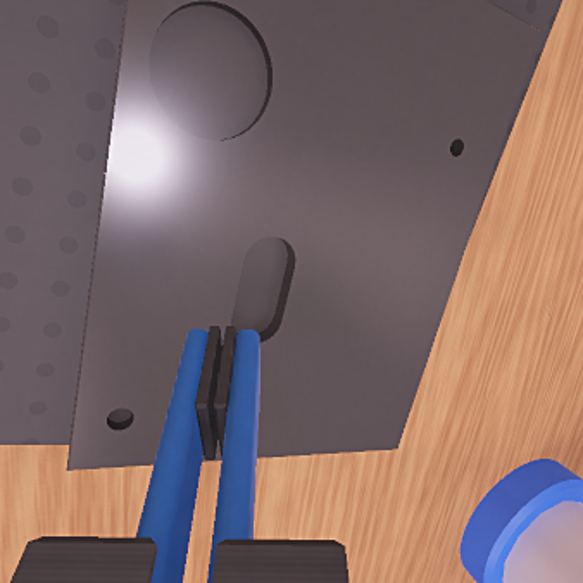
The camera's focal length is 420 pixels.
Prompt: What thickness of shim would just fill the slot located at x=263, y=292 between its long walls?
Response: 0.7 in

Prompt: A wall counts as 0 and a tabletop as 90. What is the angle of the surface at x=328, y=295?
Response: 90°

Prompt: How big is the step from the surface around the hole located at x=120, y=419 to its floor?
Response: 0.2 in

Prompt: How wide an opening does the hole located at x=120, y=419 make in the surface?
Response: 0.3 in

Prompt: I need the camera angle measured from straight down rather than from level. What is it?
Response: 31°

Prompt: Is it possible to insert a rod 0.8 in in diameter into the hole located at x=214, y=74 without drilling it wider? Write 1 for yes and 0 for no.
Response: 1

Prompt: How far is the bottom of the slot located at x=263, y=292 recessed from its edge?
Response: 0.3 in

